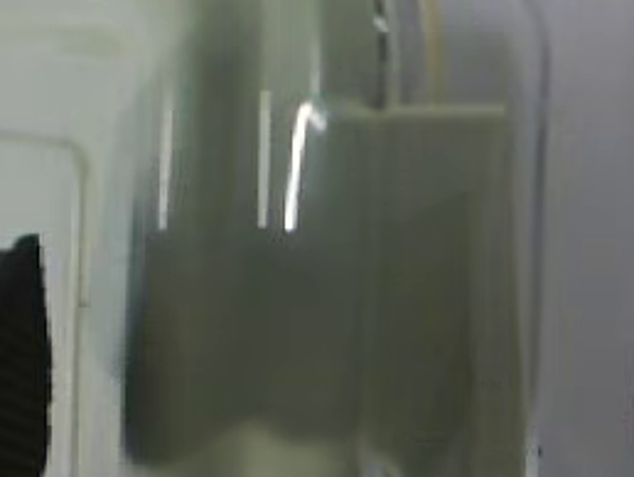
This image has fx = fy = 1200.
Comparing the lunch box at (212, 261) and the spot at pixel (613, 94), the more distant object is the spot at pixel (613, 94).
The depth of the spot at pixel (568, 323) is 6.4 inches.
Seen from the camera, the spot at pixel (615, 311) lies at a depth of 6.2 inches.
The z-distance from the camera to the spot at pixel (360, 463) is 4.6 inches.
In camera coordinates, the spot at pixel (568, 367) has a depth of 6.4 inches.
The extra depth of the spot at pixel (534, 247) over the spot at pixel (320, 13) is 2.0 inches.
